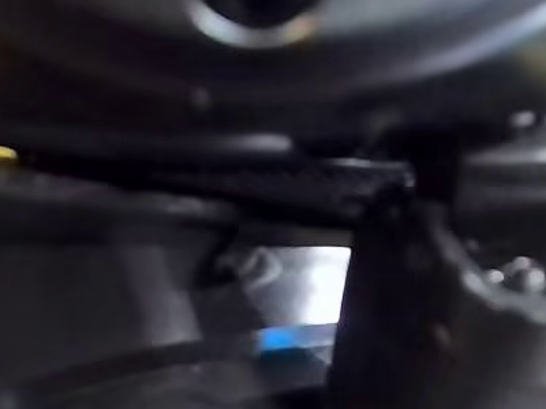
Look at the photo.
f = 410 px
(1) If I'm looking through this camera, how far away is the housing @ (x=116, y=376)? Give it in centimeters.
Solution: 9.9 centimeters
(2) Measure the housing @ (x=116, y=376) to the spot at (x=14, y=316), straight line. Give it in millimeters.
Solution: 28 millimeters
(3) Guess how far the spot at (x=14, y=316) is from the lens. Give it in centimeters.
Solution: 9.2 centimeters
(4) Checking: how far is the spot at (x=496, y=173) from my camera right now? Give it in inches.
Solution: 2.0 inches
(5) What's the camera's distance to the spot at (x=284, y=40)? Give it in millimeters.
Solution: 48 millimeters
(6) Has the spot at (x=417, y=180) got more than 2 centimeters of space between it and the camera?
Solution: Yes
